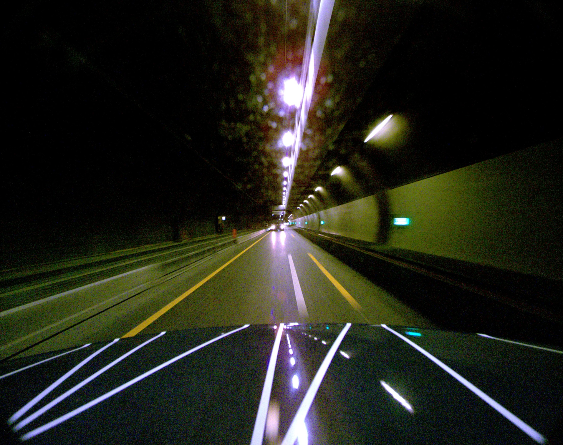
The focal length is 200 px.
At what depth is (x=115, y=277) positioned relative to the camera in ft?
22.3

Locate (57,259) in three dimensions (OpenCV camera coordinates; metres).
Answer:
(-10.72, 1.64, 9.40)

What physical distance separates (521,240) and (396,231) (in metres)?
5.30

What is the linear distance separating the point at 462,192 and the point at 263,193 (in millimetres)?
37340

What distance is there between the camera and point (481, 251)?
5.79 meters

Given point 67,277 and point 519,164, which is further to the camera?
point 67,277

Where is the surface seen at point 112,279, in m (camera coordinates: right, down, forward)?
(-5.62, 1.79, 6.52)

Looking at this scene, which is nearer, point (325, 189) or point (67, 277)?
point (67, 277)

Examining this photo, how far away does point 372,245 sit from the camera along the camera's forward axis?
12.3 metres

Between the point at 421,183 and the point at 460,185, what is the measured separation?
5.32ft

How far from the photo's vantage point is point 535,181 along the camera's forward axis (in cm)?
456

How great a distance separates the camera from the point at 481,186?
5771 mm

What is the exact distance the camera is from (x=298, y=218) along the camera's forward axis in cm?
7130

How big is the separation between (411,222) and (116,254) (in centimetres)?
1651

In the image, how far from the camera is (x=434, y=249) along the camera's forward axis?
7551 millimetres

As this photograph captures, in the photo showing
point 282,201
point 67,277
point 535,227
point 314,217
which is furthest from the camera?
point 282,201

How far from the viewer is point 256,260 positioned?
899 cm

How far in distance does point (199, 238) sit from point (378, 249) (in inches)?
781

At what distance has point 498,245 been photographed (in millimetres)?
5386

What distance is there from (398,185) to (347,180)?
5.17m

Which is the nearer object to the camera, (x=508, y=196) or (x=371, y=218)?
(x=508, y=196)

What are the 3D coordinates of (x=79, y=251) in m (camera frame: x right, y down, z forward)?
(-10.73, 1.44, 10.44)

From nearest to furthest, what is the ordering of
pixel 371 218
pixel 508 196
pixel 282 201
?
pixel 508 196, pixel 371 218, pixel 282 201
